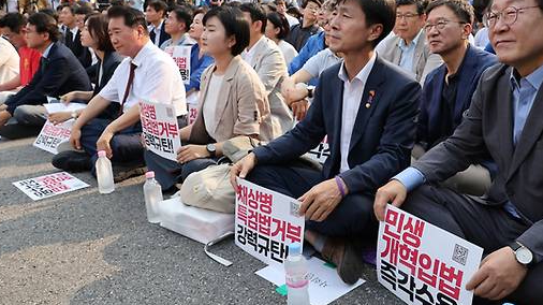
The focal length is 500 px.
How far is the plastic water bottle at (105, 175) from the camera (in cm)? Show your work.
Edges: (101, 150), (107, 194)
Real size ~ 34.7 cm
Apparent size = sqrt((107 - 101)**2 + (194 - 150)**2) = 44 px
Depth = focal length * real size / apparent size = 500 * 34.7 / 44 = 394.3 cm
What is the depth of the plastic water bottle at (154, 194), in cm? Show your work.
Edges: (150, 170), (156, 224)
Real size ~ 36.8 cm
Apparent size = sqrt((156 - 150)**2 + (224 - 170)**2) = 54 px
Depth = focal length * real size / apparent size = 500 * 36.8 / 54 = 340.7 cm
